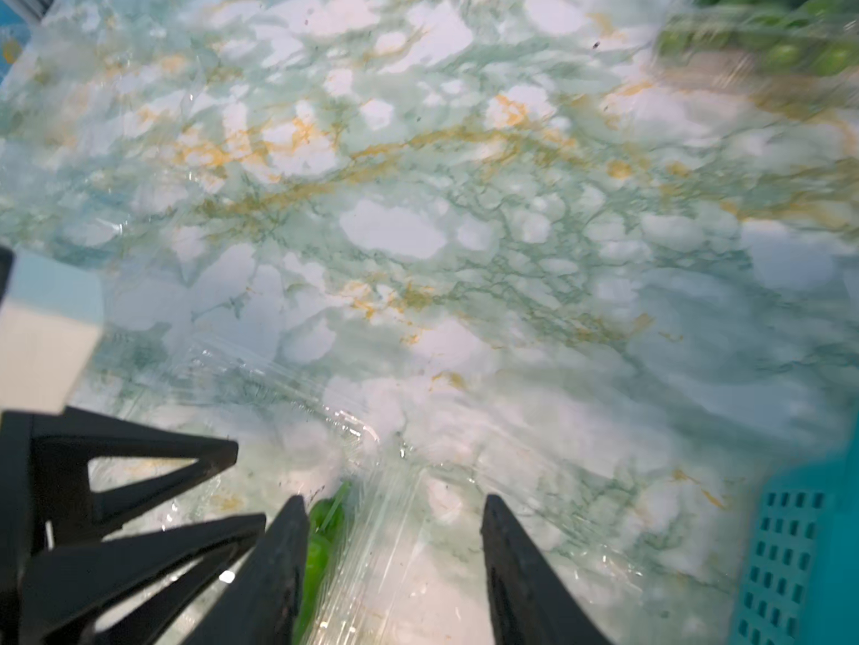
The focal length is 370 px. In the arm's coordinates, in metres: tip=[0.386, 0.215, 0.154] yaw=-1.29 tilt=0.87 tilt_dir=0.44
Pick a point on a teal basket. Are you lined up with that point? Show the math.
Teal basket: pixel (824, 609)
Spot straight below the gripper: (428, 489)
Gap right in the image ≈ 0.135 m
Gap up in the image ≈ -0.030 m
Image right, in the arm's axes = (cos(yaw), sin(yaw)) = (cos(-1.29), sin(-1.29)) = (0.277, -0.961)
Image up, in the arm's axes = (-sin(yaw), cos(yaw)) = (0.961, 0.277)
Move = gap right * image right + gap up * image up = 0.135 * (0.277, -0.961) + (-0.030) * (0.961, 0.277) = (0.009, -0.138) m
Goal = tip + move = (0.386, 0.215) + (0.009, -0.138) = (0.395, 0.077) m
Distance to move = sqrt(0.009^2 + (-0.138)^2) = 0.138 m
Lined up (within 0.02 m)? 0.138 >= 0.02, so no
